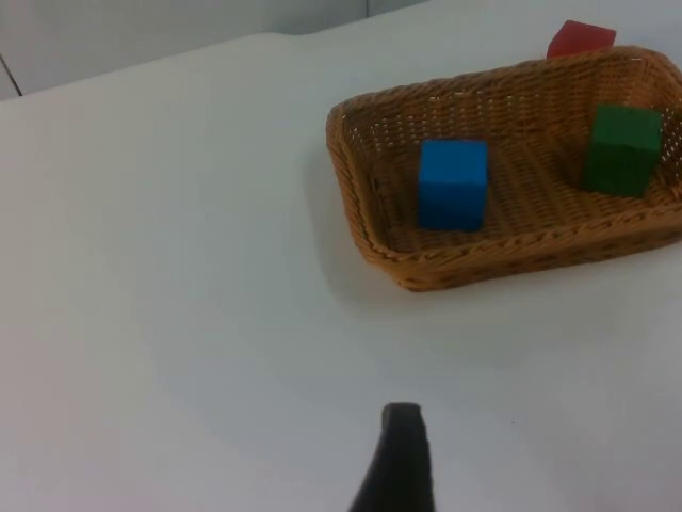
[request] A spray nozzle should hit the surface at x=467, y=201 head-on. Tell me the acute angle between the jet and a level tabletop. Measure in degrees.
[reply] 1 degree
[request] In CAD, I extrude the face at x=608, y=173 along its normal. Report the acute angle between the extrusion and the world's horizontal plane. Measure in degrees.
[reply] 3 degrees
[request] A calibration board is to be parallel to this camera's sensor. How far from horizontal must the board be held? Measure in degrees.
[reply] 41 degrees
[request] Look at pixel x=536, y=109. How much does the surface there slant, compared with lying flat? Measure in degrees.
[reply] 73 degrees
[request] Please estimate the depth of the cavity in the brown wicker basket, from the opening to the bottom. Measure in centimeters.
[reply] 5.5 centimetres
